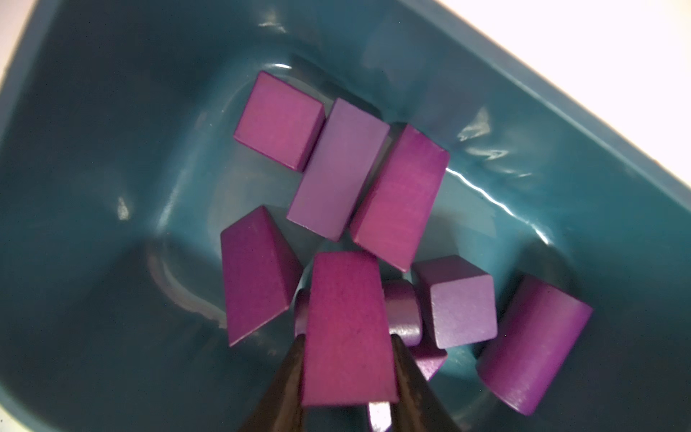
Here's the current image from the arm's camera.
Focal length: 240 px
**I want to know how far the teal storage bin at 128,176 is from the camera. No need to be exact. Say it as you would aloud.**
four inches

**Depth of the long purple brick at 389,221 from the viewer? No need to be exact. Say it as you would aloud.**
five inches

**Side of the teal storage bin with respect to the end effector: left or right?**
left

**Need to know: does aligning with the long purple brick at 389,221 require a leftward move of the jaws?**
no

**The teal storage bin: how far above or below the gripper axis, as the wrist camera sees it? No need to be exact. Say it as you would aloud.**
up: two inches

